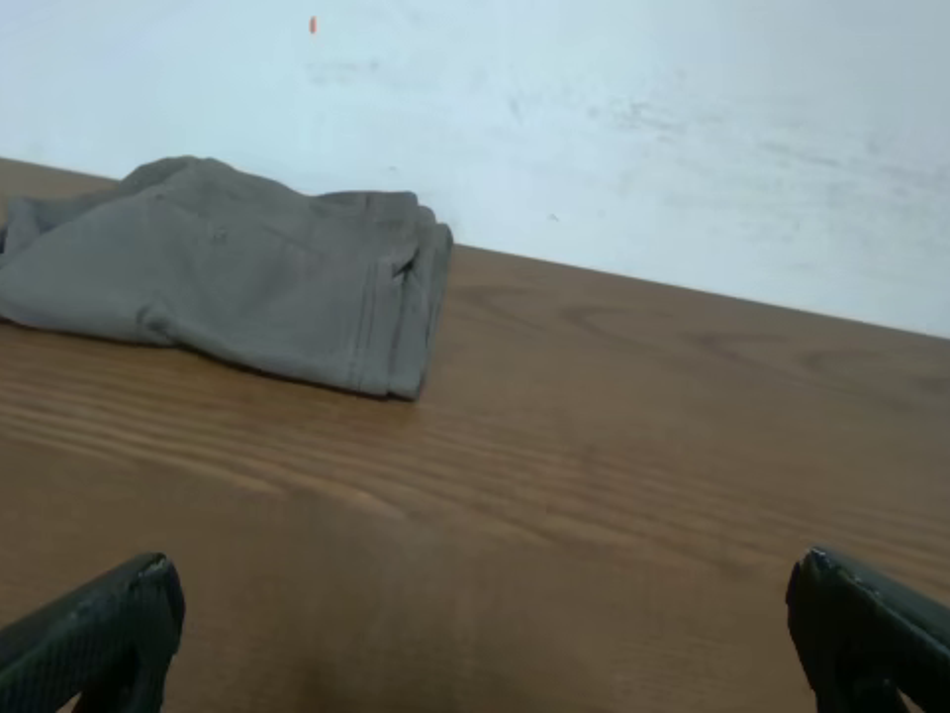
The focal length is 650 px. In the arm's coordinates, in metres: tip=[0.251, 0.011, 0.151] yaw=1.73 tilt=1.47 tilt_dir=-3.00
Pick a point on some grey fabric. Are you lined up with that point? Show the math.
Grey fabric: pixel (234, 268)
Spot straight below the gripper: below the image
Gap right in the image ≈ -0.151 m
Gap up in the image ≈ 0.334 m
Image right, in the arm's axes = (cos(yaw), sin(yaw)) = (cos(1.73), sin(1.73)) = (-0.159, 0.987)
Image up, in the arm's axes = (-sin(yaw), cos(yaw)) = (-0.987, -0.159)
Move = gap right × image right + gap up × image up = -0.151 × (-0.159, 0.987) + 0.334 × (-0.987, -0.159) = (-0.306, -0.202) m
New position = tip + move = (0.251, 0.011) + (-0.306, -0.202) = (-0.055, -0.191) m
Distance to move = √((-0.306)² + (-0.202)²) = 0.367 m
Lined up (within 0.02 m)? 0.367 ≥ 0.02, so no
